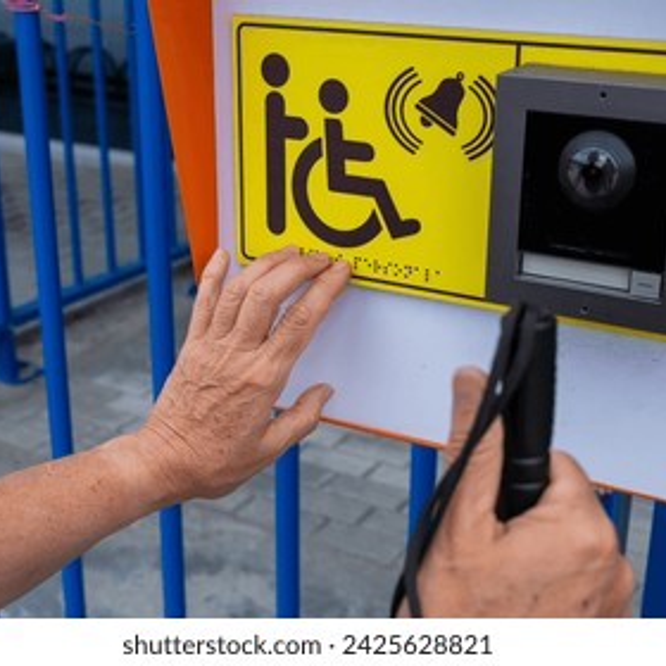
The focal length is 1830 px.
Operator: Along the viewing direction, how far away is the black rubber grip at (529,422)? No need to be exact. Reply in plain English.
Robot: The camera is 791 millimetres from the black rubber grip at (529,422).
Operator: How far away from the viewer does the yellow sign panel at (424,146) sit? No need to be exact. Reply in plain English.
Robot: Close to 1000 millimetres.
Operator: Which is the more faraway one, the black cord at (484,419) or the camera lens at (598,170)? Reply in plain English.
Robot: The camera lens is further.
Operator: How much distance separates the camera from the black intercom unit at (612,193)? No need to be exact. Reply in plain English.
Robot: Its depth is about 930 millimetres.
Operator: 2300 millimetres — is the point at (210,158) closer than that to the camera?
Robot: yes
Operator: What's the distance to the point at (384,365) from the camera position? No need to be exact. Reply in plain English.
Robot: Close to 1085 millimetres.
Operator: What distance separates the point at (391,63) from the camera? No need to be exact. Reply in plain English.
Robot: Looks like 997 millimetres.
